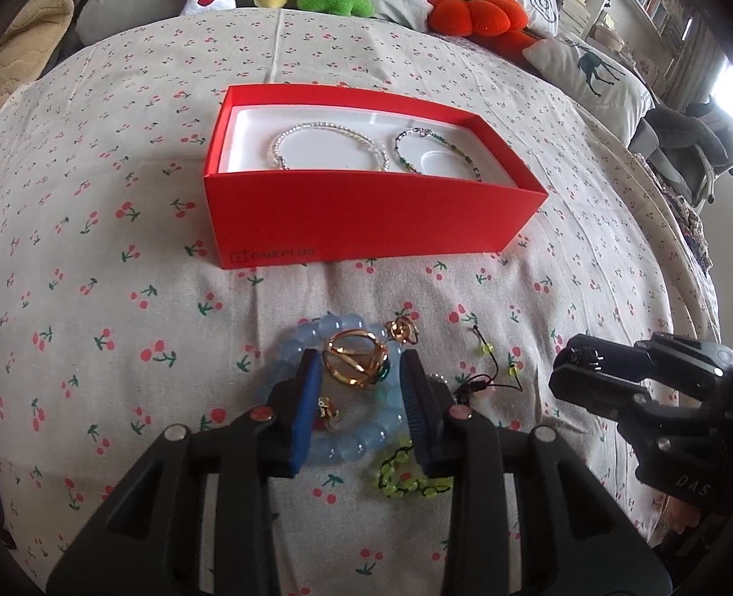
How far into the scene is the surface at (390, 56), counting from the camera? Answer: It's roughly 28.3 cm from the lens.
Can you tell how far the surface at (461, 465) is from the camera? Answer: I'd say 6.2 cm.
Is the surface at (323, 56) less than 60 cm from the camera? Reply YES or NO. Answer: YES.
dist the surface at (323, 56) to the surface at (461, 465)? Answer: I get 38.9 cm.
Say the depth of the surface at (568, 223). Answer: About 23.1 cm from the camera.
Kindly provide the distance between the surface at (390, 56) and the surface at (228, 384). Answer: About 40.2 cm.
